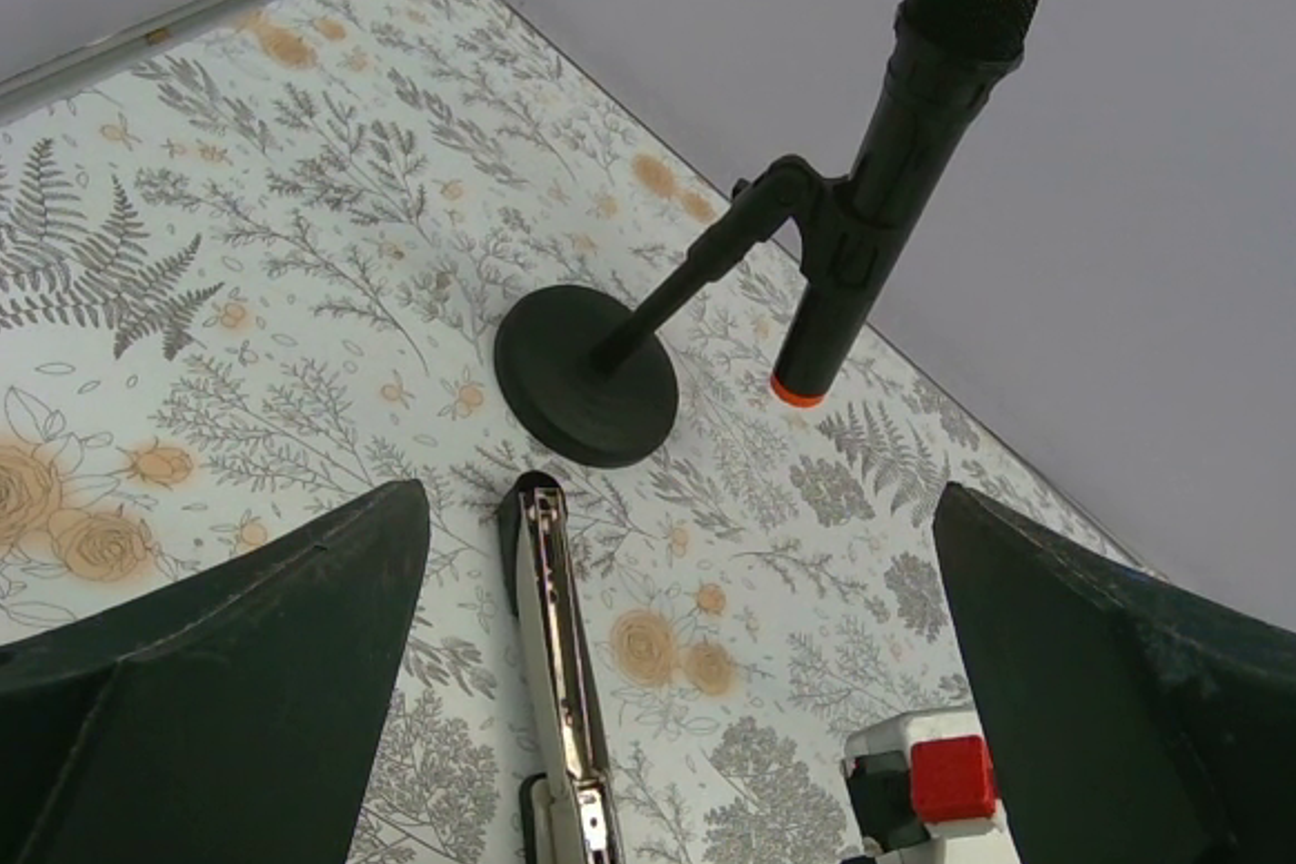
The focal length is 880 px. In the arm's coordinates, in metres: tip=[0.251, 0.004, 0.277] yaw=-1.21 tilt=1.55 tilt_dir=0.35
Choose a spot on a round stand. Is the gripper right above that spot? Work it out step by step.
Round stand: at (606, 421)
Where the gripper would land: (261, 801)
Gap right in the picture ≈ 0.117 m
Gap up in the picture ≈ 0.210 m
Picture right, in the arm's axes = (cos(yaw), sin(yaw)) = (cos(-1.21), sin(-1.21)) = (0.353, -0.936)
Picture up, in the arm's axes = (-sin(yaw), cos(yaw)) = (0.936, 0.353)
Move = gap right × picture right + gap up × picture up = 0.117 × (0.353, -0.936) + 0.210 × (0.936, 0.353) = (0.238, -0.035) m
Goal = tip + move = (0.251, 0.004) + (0.238, -0.035) = (0.489, -0.031) m
Distance to move = √(0.238² + (-0.035)²) = 0.241 m
Lined up (within 0.02 m)? 0.241 ≥ 0.02, so no
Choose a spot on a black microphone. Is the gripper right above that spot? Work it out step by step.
Black microphone: at (963, 21)
Where the gripper would land: (261, 801)
Gap right in the picture ≈ 0.095 m
Gap up in the picture ≈ 0.218 m
Picture right, in the arm's axes = (cos(yaw), sin(yaw)) = (cos(-1.21), sin(-1.21)) = (0.353, -0.936)
Picture up, in the arm's axes = (-sin(yaw), cos(yaw)) = (0.936, 0.353)
Move = gap right × picture right + gap up × picture up = 0.095 × (0.353, -0.936) + 0.218 × (0.936, 0.353) = (0.238, -0.012) m
Goal = tip + move = (0.251, 0.004) + (0.238, -0.012) = (0.489, -0.008) m
Distance to move = √(0.238² + (-0.012)²) = 0.238 m
Lined up (within 0.02 m)? 0.238 ≥ 0.02, so no
